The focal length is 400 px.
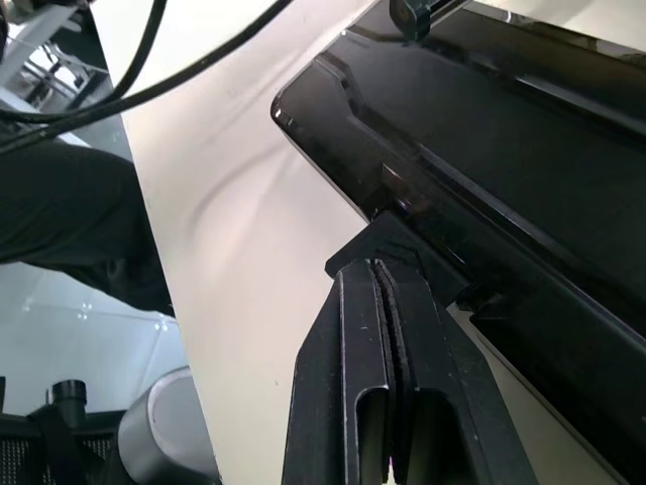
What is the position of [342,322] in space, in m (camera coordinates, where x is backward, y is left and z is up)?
(-0.068, -0.003, -0.013)

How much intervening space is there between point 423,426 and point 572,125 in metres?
0.074

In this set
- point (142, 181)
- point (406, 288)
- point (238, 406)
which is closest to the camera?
point (406, 288)

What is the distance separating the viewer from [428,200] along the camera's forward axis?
0.097 meters

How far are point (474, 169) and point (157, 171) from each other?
0.184 metres

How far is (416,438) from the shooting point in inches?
2.42

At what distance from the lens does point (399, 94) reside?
0.115 meters

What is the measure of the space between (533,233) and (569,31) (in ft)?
0.196

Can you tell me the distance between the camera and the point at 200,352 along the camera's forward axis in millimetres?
158

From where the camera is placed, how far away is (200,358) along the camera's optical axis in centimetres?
15.7

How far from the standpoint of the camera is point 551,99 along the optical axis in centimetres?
9.5

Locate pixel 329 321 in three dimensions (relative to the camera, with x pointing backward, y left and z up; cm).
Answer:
(-7.1, -0.1, -1.4)

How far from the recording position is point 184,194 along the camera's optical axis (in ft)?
0.672

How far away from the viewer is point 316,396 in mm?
59

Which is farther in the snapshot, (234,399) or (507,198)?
(234,399)

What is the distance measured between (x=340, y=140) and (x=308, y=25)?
0.390ft

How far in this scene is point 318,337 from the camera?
68 millimetres

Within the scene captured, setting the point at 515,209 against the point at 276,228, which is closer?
the point at 515,209

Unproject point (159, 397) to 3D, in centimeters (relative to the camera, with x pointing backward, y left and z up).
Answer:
(-29.6, 12.2, -11.5)

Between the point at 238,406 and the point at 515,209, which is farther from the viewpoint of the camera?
the point at 238,406

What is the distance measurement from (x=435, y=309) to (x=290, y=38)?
0.186m

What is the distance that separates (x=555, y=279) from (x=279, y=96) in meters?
0.115

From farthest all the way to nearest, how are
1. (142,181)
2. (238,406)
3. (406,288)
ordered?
(142,181)
(238,406)
(406,288)
